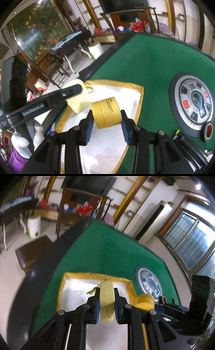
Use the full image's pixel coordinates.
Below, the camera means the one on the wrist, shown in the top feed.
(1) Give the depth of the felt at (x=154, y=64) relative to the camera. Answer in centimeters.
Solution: 26.4 cm
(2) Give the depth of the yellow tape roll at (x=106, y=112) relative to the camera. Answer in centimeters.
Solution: 10.3 cm
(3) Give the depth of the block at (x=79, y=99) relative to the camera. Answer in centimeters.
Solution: 14.9 cm
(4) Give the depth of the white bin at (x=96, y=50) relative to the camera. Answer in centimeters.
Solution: 151.8 cm
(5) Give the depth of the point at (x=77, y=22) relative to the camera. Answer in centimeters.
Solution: 213.7 cm
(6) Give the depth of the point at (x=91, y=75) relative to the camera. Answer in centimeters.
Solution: 33.3 cm
